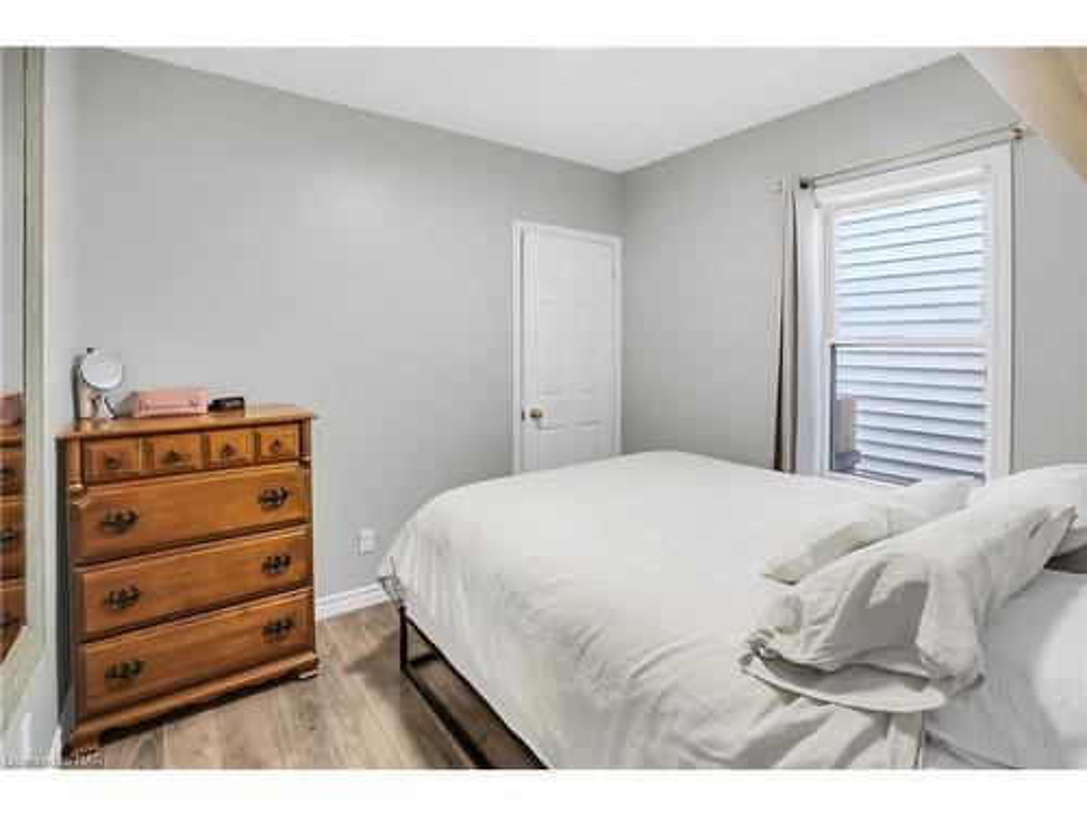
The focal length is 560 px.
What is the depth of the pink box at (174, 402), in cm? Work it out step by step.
Edges: (130, 404), (208, 400)
Real size ~ 30.4 cm
Size in pixels = sqrt((208 - 130)**2 + (404 - 400)**2) = 78 px
Depth = focal length * real size / size in pixels = 560 * 30.4 / 78 = 218.3 cm
